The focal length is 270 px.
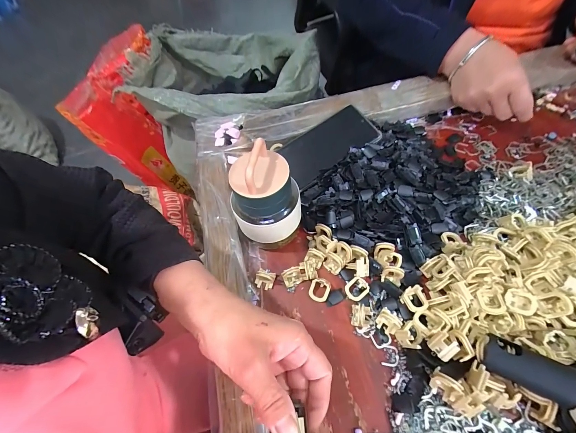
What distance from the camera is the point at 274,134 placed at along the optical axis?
40.3 centimetres

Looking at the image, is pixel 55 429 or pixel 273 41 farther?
pixel 273 41

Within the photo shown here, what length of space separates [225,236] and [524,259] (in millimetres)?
329

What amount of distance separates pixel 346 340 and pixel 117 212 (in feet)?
0.841

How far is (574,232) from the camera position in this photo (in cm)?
29.3

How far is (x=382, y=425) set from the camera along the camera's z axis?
0.783ft

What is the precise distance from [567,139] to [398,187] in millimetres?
280

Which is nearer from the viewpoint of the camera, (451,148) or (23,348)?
(23,348)

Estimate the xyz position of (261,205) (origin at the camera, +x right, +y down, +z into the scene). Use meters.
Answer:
(-0.026, -0.011, 0.259)

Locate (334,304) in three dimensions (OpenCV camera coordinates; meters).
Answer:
(0.052, 0.098, 0.296)

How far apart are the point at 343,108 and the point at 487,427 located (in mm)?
386

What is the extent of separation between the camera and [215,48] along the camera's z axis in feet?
2.446

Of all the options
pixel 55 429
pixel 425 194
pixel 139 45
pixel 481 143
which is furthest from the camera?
pixel 139 45

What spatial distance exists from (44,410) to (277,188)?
0.198 metres

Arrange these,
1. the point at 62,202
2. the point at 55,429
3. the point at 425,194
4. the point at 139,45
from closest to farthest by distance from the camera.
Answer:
the point at 55,429 → the point at 62,202 → the point at 425,194 → the point at 139,45

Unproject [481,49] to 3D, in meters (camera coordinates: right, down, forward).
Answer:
(0.254, -0.219, 0.350)

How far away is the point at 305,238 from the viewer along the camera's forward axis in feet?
1.119

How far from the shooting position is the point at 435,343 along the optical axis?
24.7 cm

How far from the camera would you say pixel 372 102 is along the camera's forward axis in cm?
41.4

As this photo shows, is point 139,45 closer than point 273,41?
No

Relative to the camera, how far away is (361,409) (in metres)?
0.247

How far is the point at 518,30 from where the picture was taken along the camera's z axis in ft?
1.460

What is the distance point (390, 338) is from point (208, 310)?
0.189 metres
